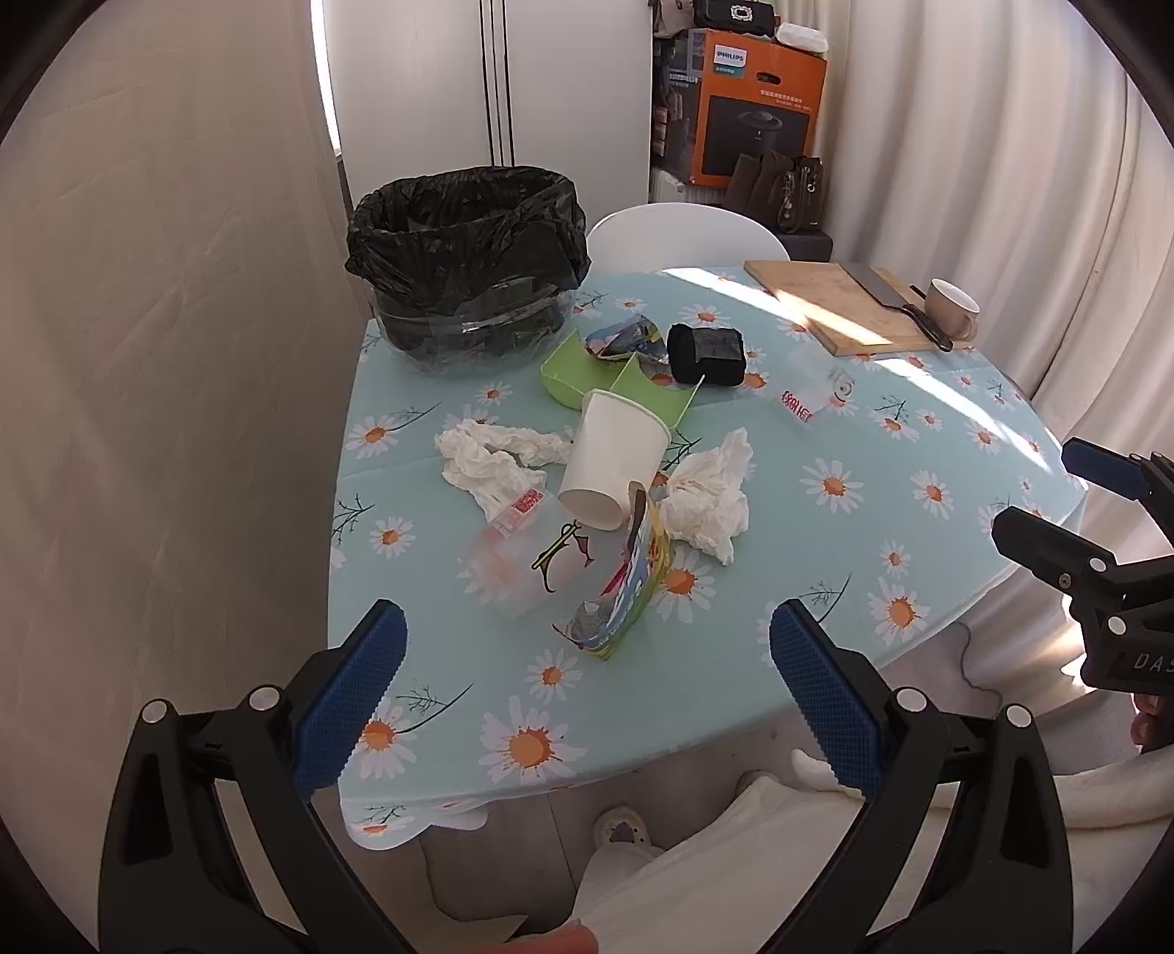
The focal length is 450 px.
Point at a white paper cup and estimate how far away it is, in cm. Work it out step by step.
Pixel: (621, 442)
Edges: (597, 527), (632, 401)
Size in the image = √((632 − 597)² + (527 − 401)²) = 131 px
Physical size ≈ 10.2 cm
Depth = focal length × physical size / size in the image = 450 × 10.2 / 131 = 35.0 cm
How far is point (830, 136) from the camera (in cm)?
95.6
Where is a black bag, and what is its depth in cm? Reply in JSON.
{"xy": [470, 256], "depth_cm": 34.3}
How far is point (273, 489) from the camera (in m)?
0.574
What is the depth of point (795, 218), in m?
1.032
